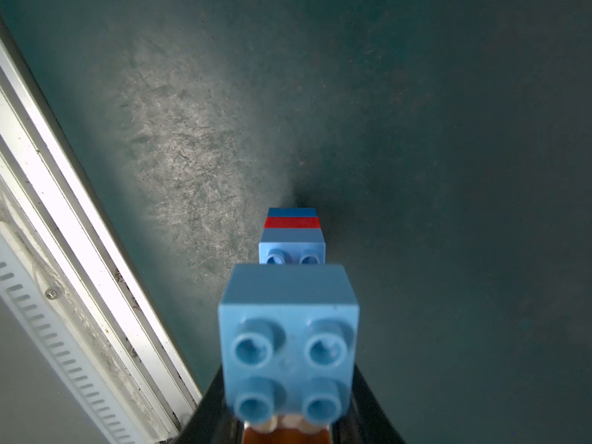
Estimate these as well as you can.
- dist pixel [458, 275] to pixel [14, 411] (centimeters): 49.7
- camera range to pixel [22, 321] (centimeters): 23.1
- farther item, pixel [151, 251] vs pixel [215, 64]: pixel [151, 251]
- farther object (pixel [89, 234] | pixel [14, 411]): pixel [14, 411]
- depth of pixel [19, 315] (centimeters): 22.9
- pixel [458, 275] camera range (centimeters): 23.6
